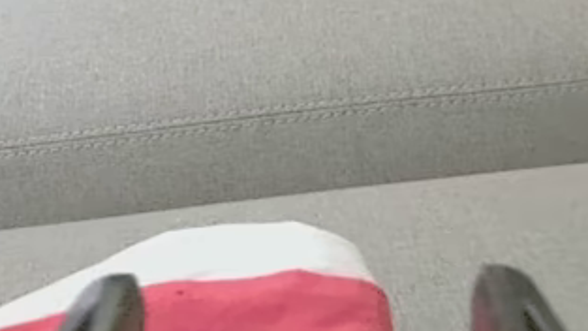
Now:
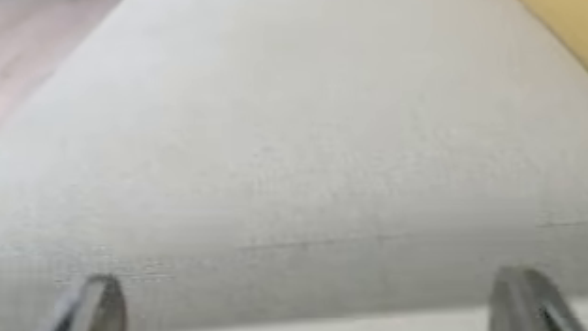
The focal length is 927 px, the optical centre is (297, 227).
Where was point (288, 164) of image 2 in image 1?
[252, 31]
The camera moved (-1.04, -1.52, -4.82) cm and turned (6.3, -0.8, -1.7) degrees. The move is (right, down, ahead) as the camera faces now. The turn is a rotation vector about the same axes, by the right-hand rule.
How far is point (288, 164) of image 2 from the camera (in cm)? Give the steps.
Same point in image 1: (252, 31)
Lens distortion: small
Corrected for the turn = (252, 31) rotated by (-6.3, 0.8, 1.7) degrees = (270, 135)
Parallax in y = 135 - 164 = -29 px
Pixels from centre = 135 - 227 = -92 px
Depth = (focal length * move down - pixels from centre * move ahead) / parallax = (927 * (-1.52) - (-92) * (-4.82)) / (-29) = (-1409.04 - 443.44) / (-29) = -1852.48 / (-29) = 63.9 cm
